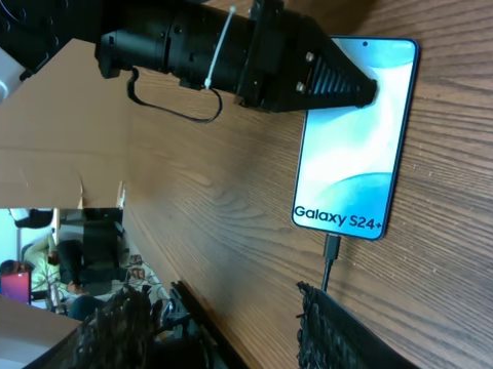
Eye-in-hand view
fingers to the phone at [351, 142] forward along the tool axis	8.0 inches.
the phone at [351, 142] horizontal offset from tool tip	Right 4.1 inches.
